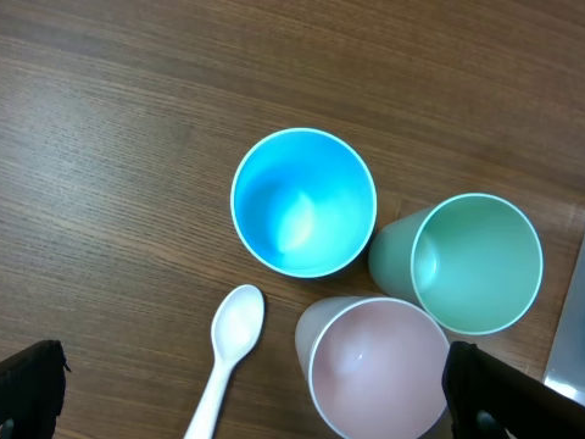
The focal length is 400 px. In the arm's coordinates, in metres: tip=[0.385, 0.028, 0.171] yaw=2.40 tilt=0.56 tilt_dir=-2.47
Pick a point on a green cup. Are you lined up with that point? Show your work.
Green cup: at (457, 255)
Where the gripper would land: (228, 294)
Offset right in the picture ≈ 0.159 m
Offset up in the picture ≈ 0.029 m
Picture right, in the arm's axes = (cos(yaw), sin(yaw)) = (cos(2.40), sin(2.40)) = (-0.737, 0.675)
Picture up, in the arm's axes = (-sin(yaw), cos(yaw)) = (-0.675, -0.737)
Move = offset right × picture right + offset up × picture up = 0.159 × (-0.737, 0.675) + 0.029 × (-0.675, -0.737) = (-0.137, 0.086) m
Target = tip + move = (0.385, 0.028) + (-0.137, 0.086) = (0.248, 0.114) m
Distance to move = √((-0.137)² + 0.086²) = 0.162 m
Lined up (within 0.02 m)? 0.162 ≥ 0.02, so no
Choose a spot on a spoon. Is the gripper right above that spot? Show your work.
Spoon: at (238, 321)
Where the gripper would land: (228, 294)
Offset right in the picture ≈ 0.007 m
Offset up in the picture ≈ -0.017 m
Picture right, in the arm's axes = (cos(yaw), sin(yaw)) = (cos(2.40), sin(2.40)) = (-0.737, 0.675)
Picture up, in the arm's axes = (-sin(yaw), cos(yaw)) = (-0.675, -0.737)
Move = offset right × picture right + offset up × picture up = 0.007 × (-0.737, 0.675) + (-0.017) × (-0.675, -0.737) = (0.006, 0.017) m
Target = tip + move = (0.385, 0.028) + (0.006, 0.017) = (0.391, 0.045) m
Distance to move = √(0.006² + 0.017²) = 0.018 m
Lined up (within 0.02 m)? 0.018 < 0.02, so yes
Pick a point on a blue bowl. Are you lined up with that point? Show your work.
Blue bowl: at (302, 187)
Where the gripper would land: (228, 294)
Offset right in the picture ≈ 0.051 m
Offset up in the picture ≈ 0.076 m
Picture right, in the arm's axes = (cos(yaw), sin(yaw)) = (cos(2.40), sin(2.40)) = (-0.737, 0.675)
Picture up, in the arm's axes = (-sin(yaw), cos(yaw)) = (-0.675, -0.737)
Move = offset right × picture right + offset up × picture up = 0.051 × (-0.737, 0.675) + 0.076 × (-0.675, -0.737) = (-0.089, -0.022) m
Target = tip + move = (0.385, 0.028) + (-0.089, -0.022) = (0.296, 0.006) m
Distance to move = √((-0.089)² + (-0.022)²) = 0.092 m
Lined up (within 0.02 m)? 0.092 ≥ 0.02, so no
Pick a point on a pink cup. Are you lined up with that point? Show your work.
Pink cup: at (371, 340)
Where the gripper would land: (228, 294)
Offset right in the picture ≈ 0.092 m
Offset up in the picture ≈ -0.026 m
Picture right, in the arm's axes = (cos(yaw), sin(yaw)) = (cos(2.40), sin(2.40)) = (-0.737, 0.675)
Picture up, in the arm's axes = (-sin(yaw), cos(yaw)) = (-0.675, -0.737)
Move = offset right × picture right + offset up × picture up = 0.092 × (-0.737, 0.675) + (-0.026) × (-0.675, -0.737) = (-0.050, 0.081) m
Target = tip + move = (0.385, 0.028) + (-0.050, 0.081) = (0.335, 0.109) m
Distance to move = √((-0.050)² + 0.081²) = 0.095 m
Lined up (within 0.02 m)? 0.095 ≥ 0.02, so no
